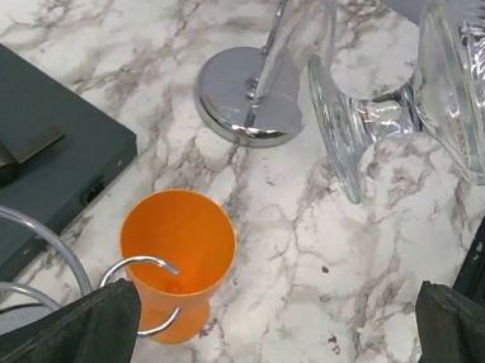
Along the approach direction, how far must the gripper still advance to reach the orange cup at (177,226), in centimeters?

18.4 centimeters

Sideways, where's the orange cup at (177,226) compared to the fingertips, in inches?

left by 3.7 inches

